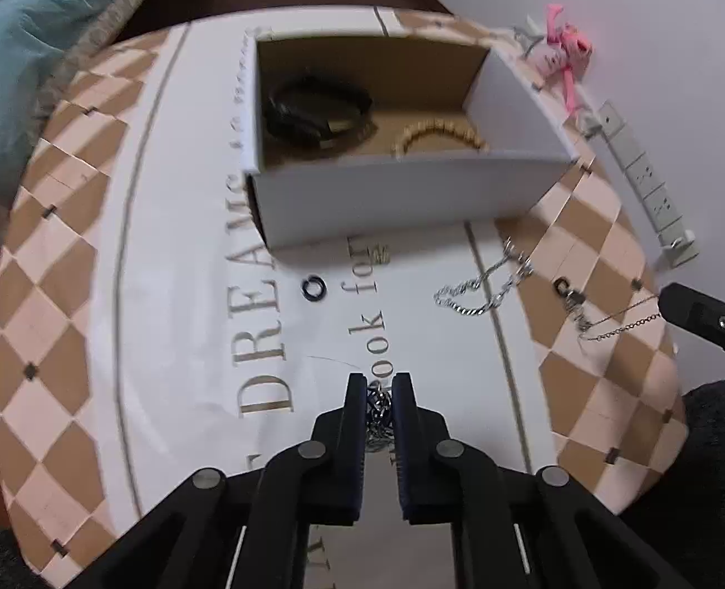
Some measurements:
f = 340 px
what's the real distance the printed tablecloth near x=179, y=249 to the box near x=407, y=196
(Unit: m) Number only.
0.137
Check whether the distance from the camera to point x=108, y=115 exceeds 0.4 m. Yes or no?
no
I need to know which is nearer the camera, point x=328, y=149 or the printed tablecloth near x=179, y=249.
printed tablecloth near x=179, y=249
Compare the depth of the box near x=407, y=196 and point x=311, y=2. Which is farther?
point x=311, y=2
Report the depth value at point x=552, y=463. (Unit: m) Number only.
0.170
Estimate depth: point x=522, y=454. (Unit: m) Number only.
0.171
